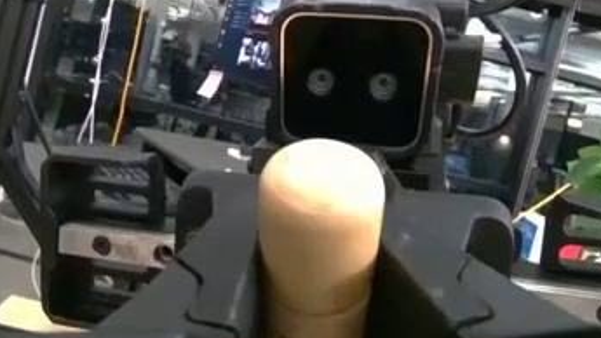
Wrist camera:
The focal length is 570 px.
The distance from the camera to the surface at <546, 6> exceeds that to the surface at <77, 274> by 3.453 meters.
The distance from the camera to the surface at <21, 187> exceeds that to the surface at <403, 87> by 0.400 meters.
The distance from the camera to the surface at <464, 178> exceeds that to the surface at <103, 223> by 3.729 meters.
